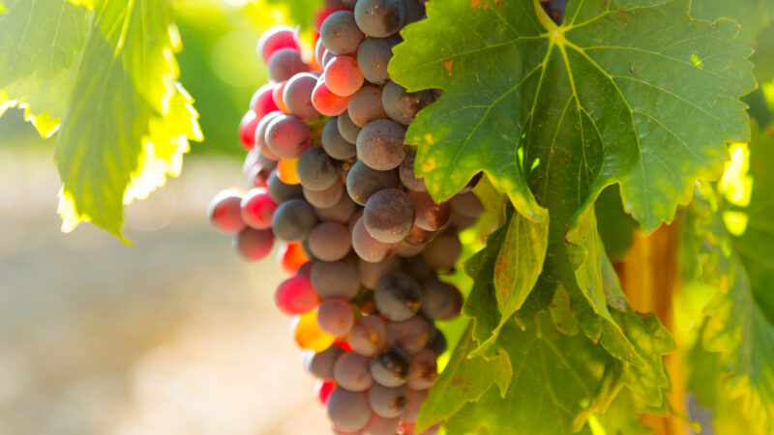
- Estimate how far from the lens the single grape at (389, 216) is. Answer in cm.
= 28.5
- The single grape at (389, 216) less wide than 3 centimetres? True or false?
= True
